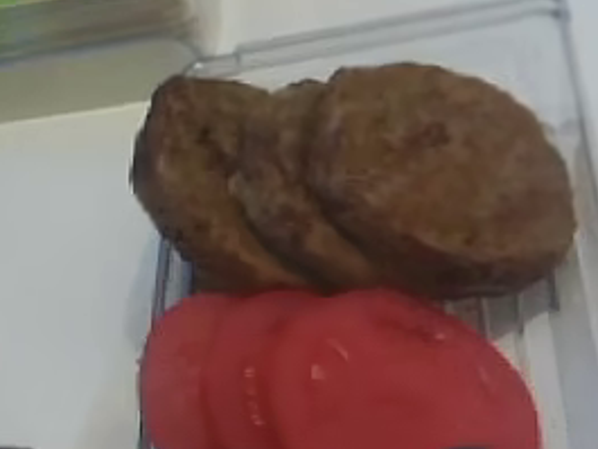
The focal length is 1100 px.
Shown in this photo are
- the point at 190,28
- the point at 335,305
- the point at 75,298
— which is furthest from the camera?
the point at 190,28

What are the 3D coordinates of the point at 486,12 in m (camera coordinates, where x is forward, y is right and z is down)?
(0.381, 0.062, -0.071)

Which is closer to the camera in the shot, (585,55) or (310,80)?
(310,80)

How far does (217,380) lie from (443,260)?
7.7cm

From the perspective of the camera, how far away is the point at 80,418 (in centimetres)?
36.3

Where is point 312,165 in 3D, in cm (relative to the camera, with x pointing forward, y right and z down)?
(34.4, 0.4, -1.8)

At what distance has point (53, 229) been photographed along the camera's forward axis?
1.398 feet

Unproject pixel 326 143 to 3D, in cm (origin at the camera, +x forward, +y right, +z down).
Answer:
(34.4, 0.8, -2.5)

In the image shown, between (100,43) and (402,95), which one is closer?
(402,95)

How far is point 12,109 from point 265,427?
242mm

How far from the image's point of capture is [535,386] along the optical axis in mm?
336

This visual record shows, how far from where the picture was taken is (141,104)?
464mm

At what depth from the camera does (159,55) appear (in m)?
0.456

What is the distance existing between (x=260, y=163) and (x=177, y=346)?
70mm

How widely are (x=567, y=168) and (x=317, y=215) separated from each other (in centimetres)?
9.3

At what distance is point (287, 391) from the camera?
0.976 feet

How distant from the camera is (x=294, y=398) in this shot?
296mm

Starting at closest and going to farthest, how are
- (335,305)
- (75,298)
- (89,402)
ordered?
(335,305), (89,402), (75,298)

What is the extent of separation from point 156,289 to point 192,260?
14 millimetres

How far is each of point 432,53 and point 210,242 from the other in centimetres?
11.2

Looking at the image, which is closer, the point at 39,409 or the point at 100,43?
the point at 39,409

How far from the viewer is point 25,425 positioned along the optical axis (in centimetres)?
36.6

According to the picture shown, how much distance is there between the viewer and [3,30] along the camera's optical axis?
45.9 cm
